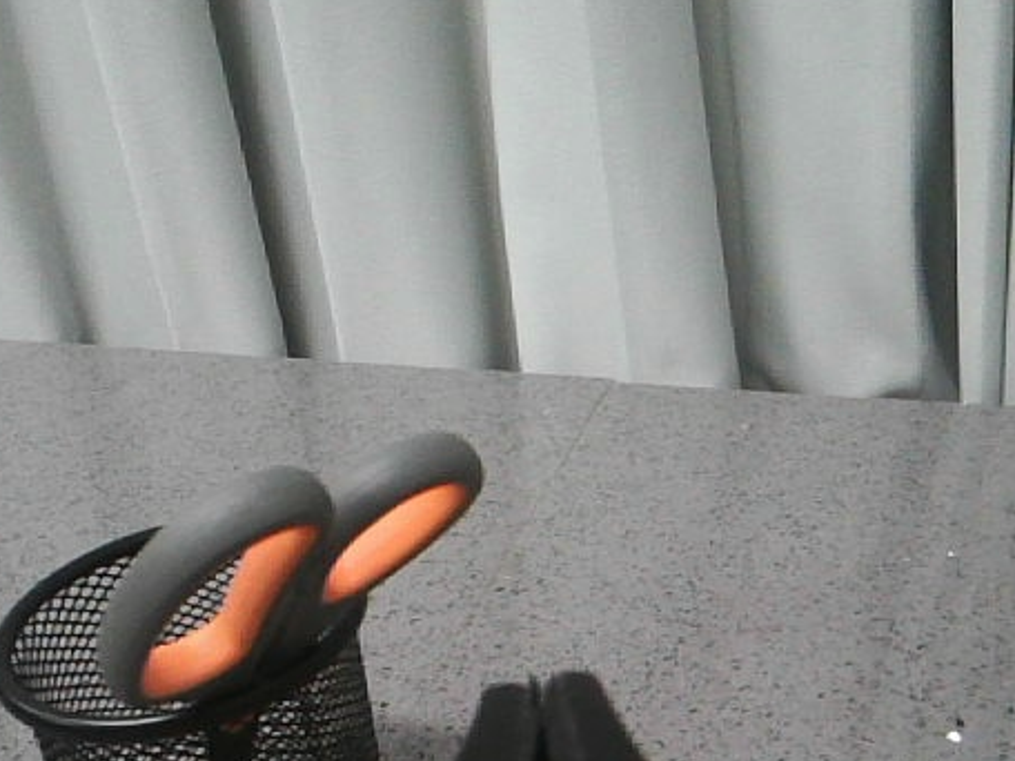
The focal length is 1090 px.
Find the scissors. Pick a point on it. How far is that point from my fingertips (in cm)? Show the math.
Where the fingertips would meet: at (551, 760), depth ≈ 11.7 cm
Scissors: at (317, 544), depth ≈ 19.6 cm
Forward = object depth − fingertip depth = 19.6 − 11.7 = 7.9 cm
Right of the fingertips ≈ -4.2 cm
Down from the fingertips ≈ -1.7 cm
Distance = √(forward² + right² + down²) = √(7.9² + (-4.2)² + (-1.7)²) = 9.1 cm
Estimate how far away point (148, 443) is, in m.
0.58
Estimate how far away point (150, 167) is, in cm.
63.4
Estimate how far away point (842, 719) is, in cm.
35.9
